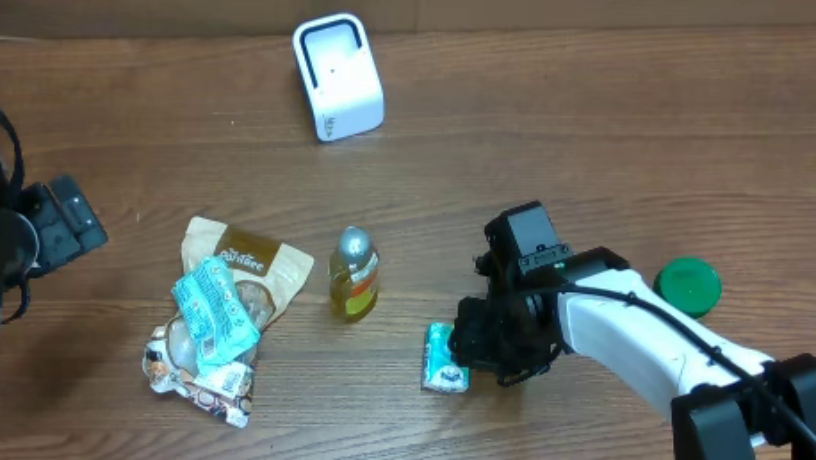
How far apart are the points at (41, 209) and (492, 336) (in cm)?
43.0
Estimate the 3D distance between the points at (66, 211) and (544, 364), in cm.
48.3
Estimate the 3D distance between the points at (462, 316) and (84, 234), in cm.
36.9
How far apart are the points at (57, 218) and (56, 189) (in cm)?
3.8
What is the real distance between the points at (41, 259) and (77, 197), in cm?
6.3
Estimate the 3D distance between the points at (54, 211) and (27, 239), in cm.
5.7
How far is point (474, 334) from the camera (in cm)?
81.9
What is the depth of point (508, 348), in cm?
79.1
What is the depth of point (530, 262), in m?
0.722
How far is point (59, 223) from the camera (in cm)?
67.8
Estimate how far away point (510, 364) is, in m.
0.821
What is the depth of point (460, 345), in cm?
81.3
